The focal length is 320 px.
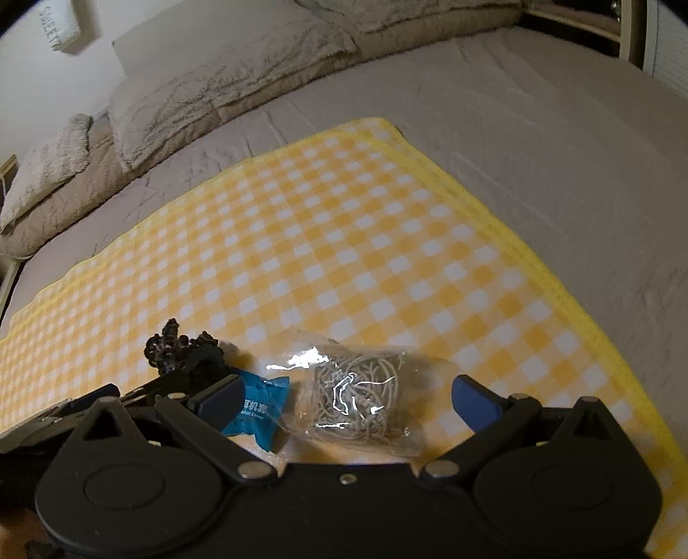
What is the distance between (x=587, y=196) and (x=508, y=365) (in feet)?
0.845

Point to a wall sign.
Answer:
(58, 26)

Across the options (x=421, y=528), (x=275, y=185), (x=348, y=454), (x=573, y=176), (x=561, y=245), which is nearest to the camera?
(x=421, y=528)

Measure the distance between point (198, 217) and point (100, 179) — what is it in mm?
492

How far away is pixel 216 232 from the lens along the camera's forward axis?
41.2 centimetres

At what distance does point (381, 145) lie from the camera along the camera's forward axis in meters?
0.448

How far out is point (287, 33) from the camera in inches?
25.00

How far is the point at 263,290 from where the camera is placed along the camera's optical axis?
1.090 feet

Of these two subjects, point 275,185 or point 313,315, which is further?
point 275,185

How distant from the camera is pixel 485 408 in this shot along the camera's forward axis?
0.316 feet

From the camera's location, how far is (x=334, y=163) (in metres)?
0.442

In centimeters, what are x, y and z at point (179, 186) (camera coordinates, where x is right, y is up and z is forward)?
(-33.9, 21.7, 53.2)

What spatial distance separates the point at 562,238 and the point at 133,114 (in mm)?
969

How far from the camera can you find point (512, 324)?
0.813ft

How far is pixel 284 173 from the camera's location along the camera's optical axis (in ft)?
1.491

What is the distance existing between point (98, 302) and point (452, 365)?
526 millimetres

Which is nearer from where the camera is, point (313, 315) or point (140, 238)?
point (313, 315)

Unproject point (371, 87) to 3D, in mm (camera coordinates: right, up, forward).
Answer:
(41, 461, 592)
